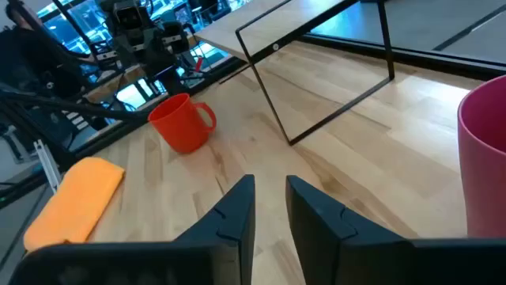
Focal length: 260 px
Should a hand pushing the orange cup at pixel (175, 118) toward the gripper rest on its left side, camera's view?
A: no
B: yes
B
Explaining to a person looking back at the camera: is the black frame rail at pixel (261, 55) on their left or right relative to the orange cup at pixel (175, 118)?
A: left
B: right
A
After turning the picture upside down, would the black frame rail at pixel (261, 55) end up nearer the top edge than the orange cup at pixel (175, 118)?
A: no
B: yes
A
